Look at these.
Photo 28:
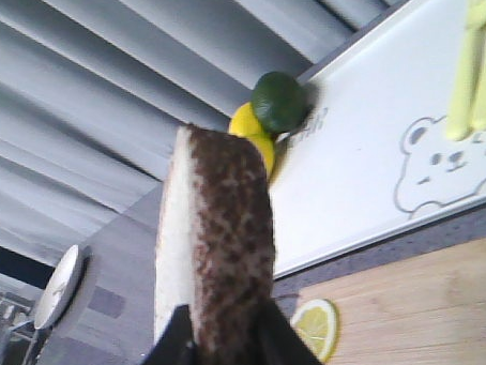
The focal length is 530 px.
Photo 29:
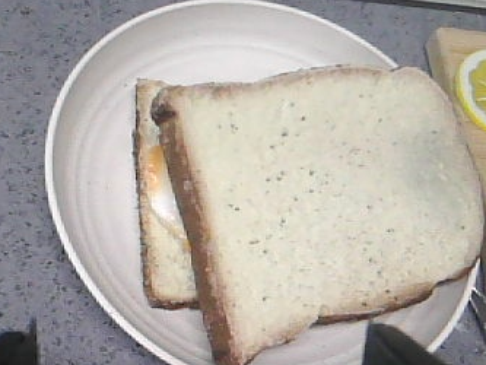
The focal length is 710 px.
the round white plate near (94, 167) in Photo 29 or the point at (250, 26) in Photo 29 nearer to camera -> the round white plate near (94, 167) in Photo 29
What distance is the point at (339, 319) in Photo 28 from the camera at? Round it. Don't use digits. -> thirty-nine centimetres
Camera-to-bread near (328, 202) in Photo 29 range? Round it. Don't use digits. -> thirty centimetres
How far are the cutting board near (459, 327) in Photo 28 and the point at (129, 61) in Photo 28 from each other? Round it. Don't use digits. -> sixty-four centimetres
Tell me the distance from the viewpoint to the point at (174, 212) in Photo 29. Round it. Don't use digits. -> thirty centimetres
